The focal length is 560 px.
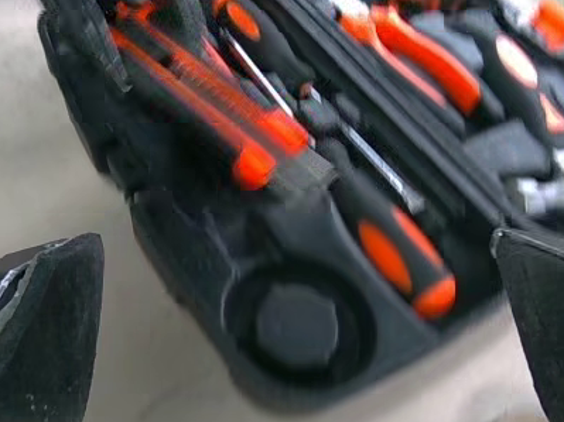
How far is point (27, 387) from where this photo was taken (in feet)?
0.22

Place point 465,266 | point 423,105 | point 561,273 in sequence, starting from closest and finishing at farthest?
1. point 561,273
2. point 465,266
3. point 423,105

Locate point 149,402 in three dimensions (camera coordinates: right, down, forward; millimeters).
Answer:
(-50, 72, 206)

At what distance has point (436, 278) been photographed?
238 mm

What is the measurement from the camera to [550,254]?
0.280 feet

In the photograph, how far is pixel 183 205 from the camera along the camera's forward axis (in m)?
0.23

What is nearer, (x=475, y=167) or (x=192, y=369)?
(x=192, y=369)

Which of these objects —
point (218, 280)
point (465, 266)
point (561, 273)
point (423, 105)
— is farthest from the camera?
point (423, 105)

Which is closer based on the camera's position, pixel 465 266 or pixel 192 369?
pixel 192 369

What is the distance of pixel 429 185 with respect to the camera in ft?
0.90

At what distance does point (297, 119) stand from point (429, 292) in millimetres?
103

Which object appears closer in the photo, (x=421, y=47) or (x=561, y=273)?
(x=561, y=273)

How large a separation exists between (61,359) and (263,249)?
6.25 inches

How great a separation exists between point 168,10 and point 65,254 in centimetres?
20.0

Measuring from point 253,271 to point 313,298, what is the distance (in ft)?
0.09

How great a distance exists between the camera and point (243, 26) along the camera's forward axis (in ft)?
1.00

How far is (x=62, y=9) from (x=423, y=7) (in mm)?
225

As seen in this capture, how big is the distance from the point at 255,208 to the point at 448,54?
15.8 centimetres

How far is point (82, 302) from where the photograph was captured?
0.09 meters

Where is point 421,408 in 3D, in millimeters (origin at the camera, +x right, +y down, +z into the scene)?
(56, 79, 231)

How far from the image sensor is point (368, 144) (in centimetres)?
28.3

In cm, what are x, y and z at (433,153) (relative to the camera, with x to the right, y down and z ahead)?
(7.3, -2.8, 27.8)

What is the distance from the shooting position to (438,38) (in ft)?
1.10
